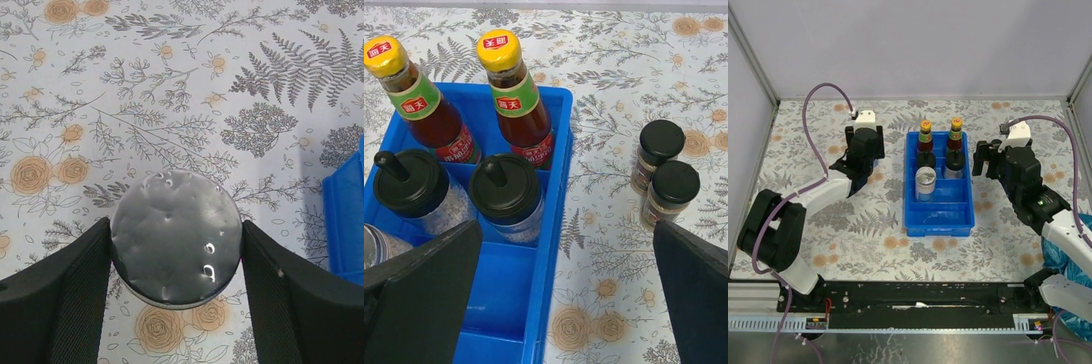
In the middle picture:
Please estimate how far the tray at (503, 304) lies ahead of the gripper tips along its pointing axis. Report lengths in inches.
approx. 1.8in
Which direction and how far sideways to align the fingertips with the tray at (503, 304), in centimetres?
6.7cm left
